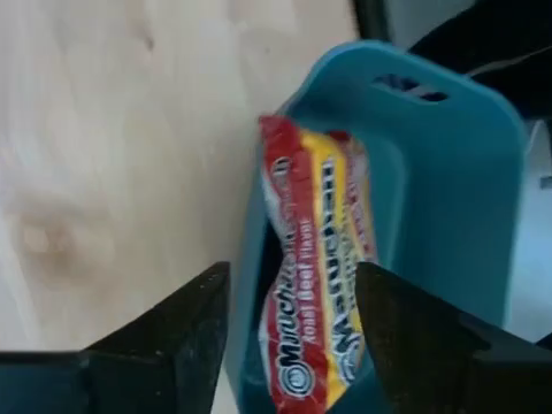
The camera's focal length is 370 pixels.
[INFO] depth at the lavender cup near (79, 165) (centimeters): Lavender cup not found
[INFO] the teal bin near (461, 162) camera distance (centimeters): 24
